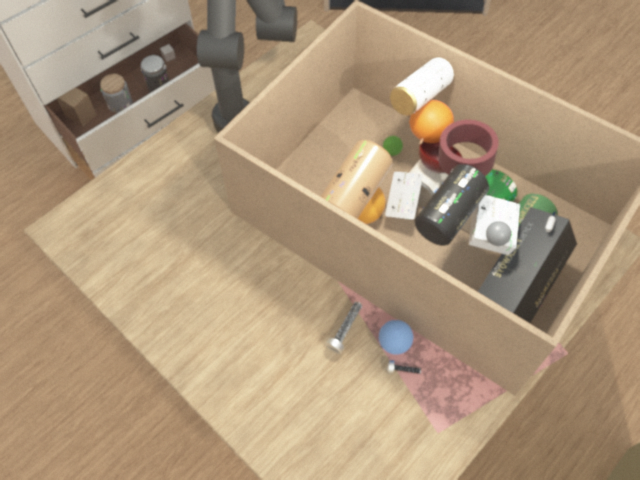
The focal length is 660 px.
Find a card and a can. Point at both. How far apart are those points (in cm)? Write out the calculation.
Card: pixel (404, 195), depth ≈ 118.8 cm
Can: pixel (421, 86), depth ≈ 110.1 cm
Gap in the image plane ≈ 17.7 cm
Depth gap = 118.8 - 110.1 = 8.7 cm
Total distance = √(gap in the image plane² + depth gap²) = √(17.7² + 8.7²) = 19.7 cm
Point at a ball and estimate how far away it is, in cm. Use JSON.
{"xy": [393, 145], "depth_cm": 127.5}
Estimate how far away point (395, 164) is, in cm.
129.6
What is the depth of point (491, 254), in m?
1.192
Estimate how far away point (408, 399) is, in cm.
106.3
